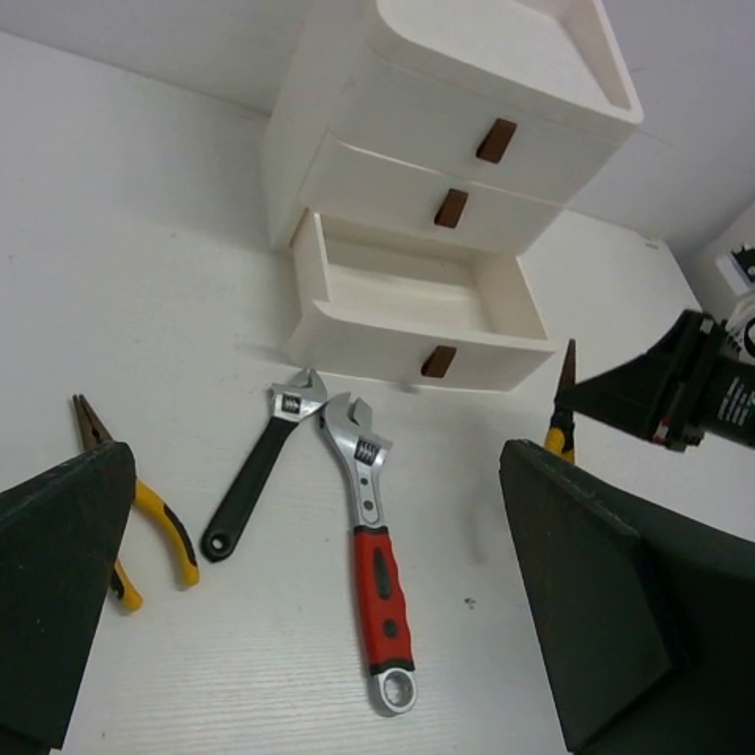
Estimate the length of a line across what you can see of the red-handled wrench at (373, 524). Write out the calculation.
Actual size ≈ 24.0 cm
Edge pixels: (350, 402), (408, 709)
Apparent size = √((408 - 350)² + (709 - 402)²) = 312 px
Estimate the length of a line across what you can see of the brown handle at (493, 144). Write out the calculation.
Actual size ≈ 3.5 cm
Edge pixels: (486, 161), (505, 122)
Apparent size = √((505 - 486)² + (161 - 122)²) = 43 px
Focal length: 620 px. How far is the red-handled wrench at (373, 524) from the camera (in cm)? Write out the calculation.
Distance = focal length × actual size / apparent size = 620 × 24.0 / 312 = 47.7 cm
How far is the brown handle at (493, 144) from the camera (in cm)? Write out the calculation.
Distance = focal length × actual size / apparent size = 620 × 3.5 / 43 = 50.5 cm
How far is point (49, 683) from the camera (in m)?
0.108
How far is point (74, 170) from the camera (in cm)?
56.8
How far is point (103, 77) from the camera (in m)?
0.654
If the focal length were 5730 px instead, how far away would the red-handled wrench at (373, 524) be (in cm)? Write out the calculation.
Distance = focal length × actual size / apparent size = 5730 × 24.0 / 312 = 440.8 cm
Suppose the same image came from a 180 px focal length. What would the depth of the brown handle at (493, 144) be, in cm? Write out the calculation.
Distance = focal length × actual size / apparent size = 180 × 3.5 / 43 = 14.7 cm
